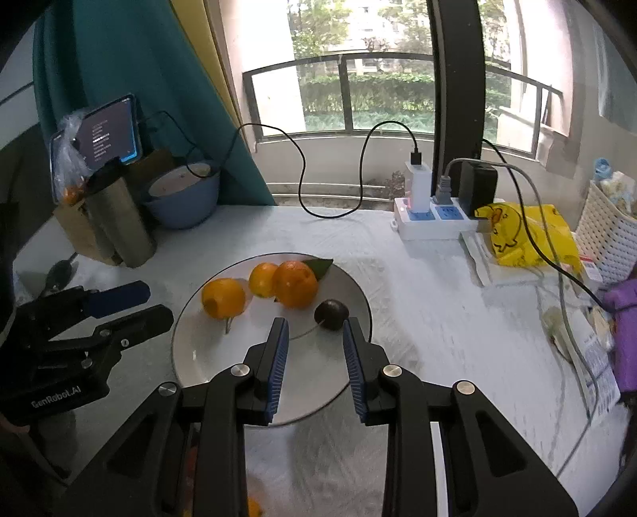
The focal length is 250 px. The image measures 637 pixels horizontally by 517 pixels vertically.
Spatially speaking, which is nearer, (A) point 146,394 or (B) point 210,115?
(A) point 146,394

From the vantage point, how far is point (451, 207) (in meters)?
0.292

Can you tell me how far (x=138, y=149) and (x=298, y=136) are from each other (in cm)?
159.1

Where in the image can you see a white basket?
(608, 234)

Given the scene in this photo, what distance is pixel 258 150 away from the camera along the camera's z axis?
6.039 feet

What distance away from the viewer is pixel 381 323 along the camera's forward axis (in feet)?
0.697

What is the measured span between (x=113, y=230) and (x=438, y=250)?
0.454 meters

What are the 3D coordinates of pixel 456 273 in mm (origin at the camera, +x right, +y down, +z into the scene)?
(157, 15, 240)

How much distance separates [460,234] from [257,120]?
1.977 m

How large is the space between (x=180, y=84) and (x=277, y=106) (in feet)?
5.598

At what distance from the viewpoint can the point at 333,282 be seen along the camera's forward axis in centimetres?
23.0

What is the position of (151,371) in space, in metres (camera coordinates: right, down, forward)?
(-0.168, 0.115, 0.191)

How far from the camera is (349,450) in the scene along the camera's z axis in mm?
132

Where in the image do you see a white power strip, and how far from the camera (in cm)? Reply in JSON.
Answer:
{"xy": [430, 222], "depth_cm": 27.7}

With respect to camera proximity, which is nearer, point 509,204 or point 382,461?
point 382,461

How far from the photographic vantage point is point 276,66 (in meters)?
1.418

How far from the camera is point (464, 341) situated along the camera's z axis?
0.179m

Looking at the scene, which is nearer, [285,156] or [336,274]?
[336,274]

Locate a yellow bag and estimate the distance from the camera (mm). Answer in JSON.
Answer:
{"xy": [522, 236], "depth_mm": 184}

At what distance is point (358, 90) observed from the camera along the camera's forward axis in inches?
56.54
